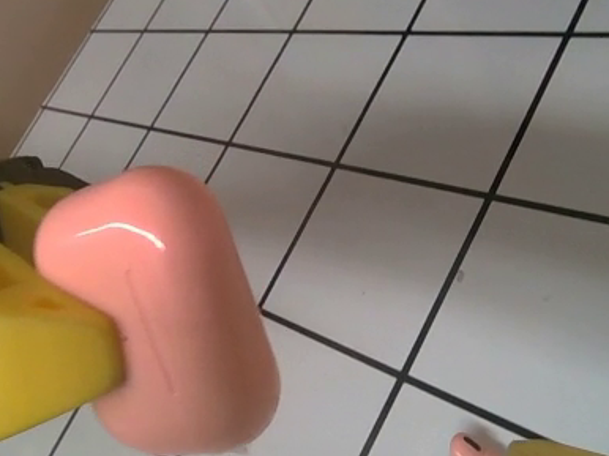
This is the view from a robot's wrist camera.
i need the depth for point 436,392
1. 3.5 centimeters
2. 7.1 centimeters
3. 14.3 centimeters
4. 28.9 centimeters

4.

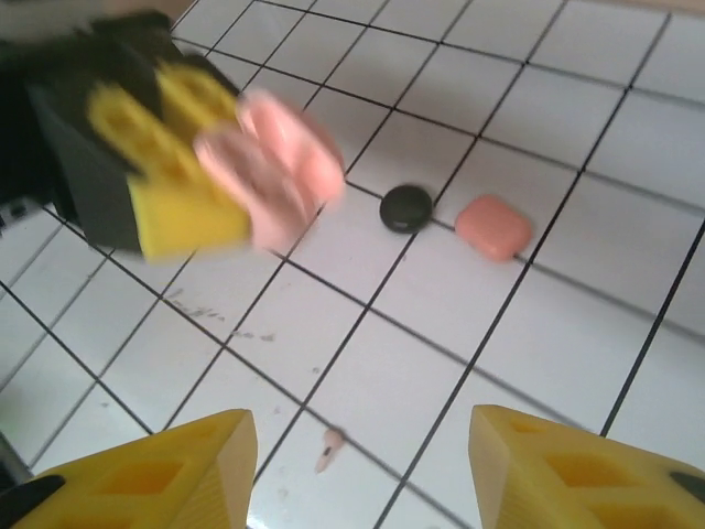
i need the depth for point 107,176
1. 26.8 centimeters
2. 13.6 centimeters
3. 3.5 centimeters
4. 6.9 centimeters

2.

